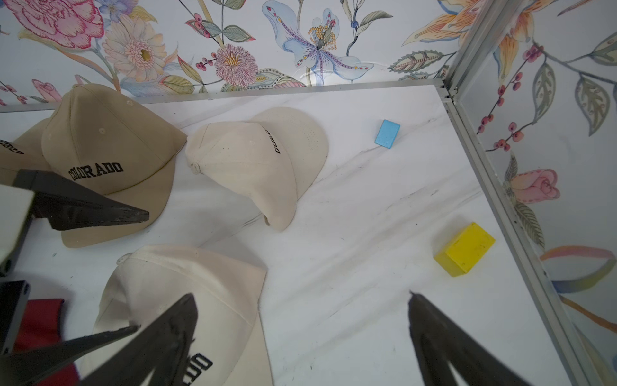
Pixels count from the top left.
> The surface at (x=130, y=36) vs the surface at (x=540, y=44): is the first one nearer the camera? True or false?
False
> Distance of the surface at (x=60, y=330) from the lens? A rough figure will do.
268 mm
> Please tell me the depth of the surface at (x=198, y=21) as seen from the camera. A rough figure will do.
395 mm
